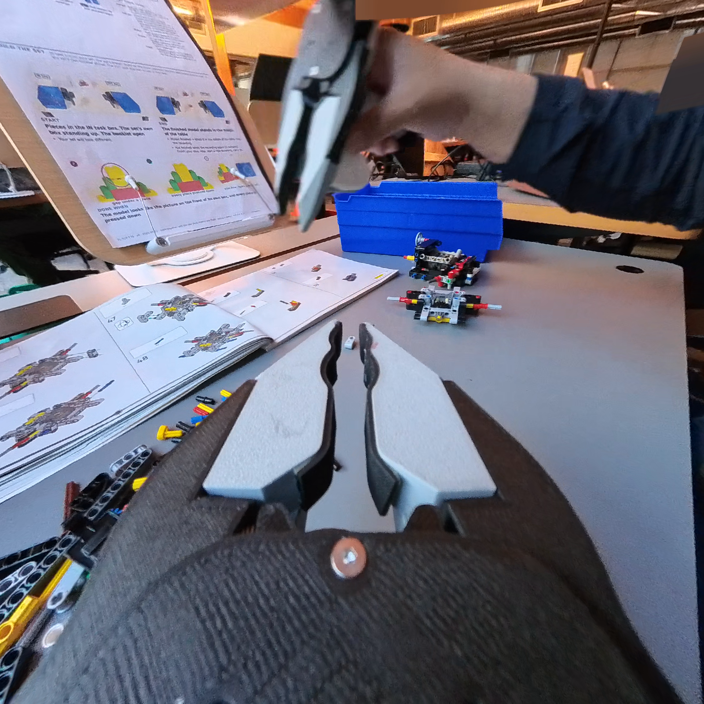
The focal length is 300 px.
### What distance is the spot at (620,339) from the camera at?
Roughly 31.7 centimeters

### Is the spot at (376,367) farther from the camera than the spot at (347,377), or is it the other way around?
The spot at (347,377)

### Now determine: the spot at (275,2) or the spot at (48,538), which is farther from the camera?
The spot at (275,2)

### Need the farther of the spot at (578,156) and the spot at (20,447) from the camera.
The spot at (578,156)

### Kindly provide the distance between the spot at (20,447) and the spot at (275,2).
Roughly 660.4 centimeters

